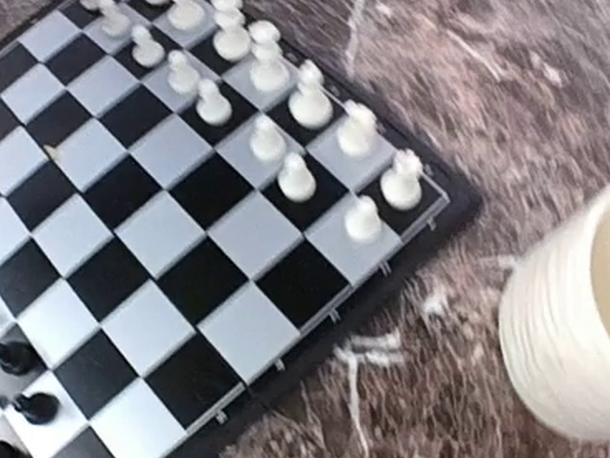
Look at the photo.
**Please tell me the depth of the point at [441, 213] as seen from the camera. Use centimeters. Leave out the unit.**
26.3

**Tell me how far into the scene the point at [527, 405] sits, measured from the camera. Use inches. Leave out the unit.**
9.3

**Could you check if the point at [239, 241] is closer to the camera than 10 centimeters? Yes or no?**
No.

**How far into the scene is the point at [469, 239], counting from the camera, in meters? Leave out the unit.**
0.276

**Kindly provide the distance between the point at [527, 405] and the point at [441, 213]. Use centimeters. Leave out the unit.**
9.7

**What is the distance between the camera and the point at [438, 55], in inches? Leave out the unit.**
12.6

